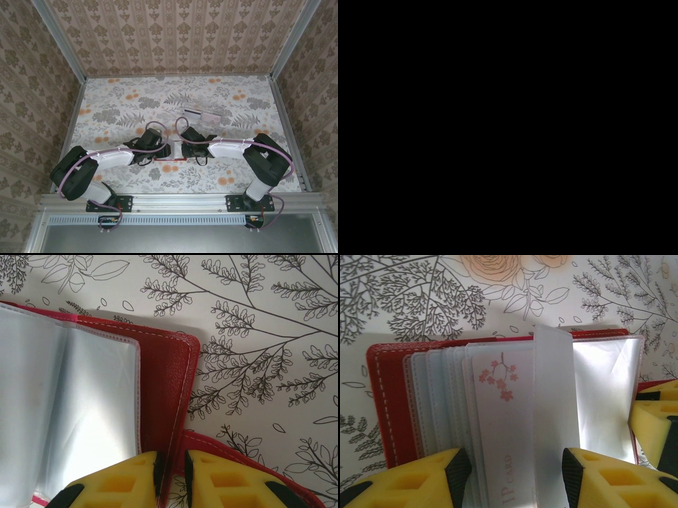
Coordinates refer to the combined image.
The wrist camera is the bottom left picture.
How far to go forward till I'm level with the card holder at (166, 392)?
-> 0.5 inches
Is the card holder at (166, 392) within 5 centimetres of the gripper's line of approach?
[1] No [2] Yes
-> 2
